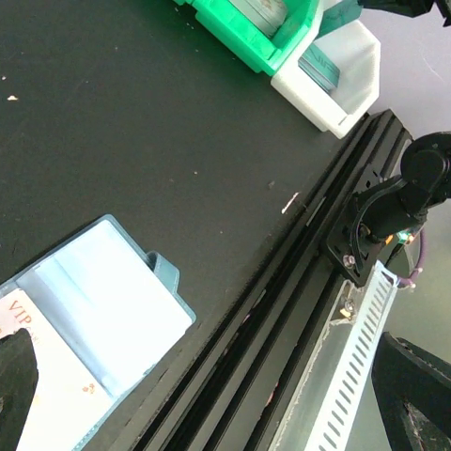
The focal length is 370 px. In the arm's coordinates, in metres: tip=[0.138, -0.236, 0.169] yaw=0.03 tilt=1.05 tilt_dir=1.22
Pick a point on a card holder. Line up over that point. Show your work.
Card holder: at (106, 295)
Where the gripper would land: (62, 391)
Offset right in the image ≈ 0.017 m
Offset up in the image ≈ 0.059 m
Image right, in the arm's axes = (cos(yaw), sin(yaw)) = (cos(0.03), sin(0.03)) = (1.000, 0.030)
Image up, in the arm's axes = (-sin(yaw), cos(yaw)) = (-0.030, 1.000)
Move = offset right × image right + offset up × image up = 0.017 × (1.000, 0.030) + 0.059 × (-0.030, 1.000) = (0.015, 0.060) m
Goal = tip + move = (0.138, -0.236) + (0.015, 0.060) = (0.153, -0.176) m
Length of the move = √(0.015² + 0.060²) = 0.062 m
Lined up before moving (within 0.02 m)? 0.062 ≥ 0.02, so no
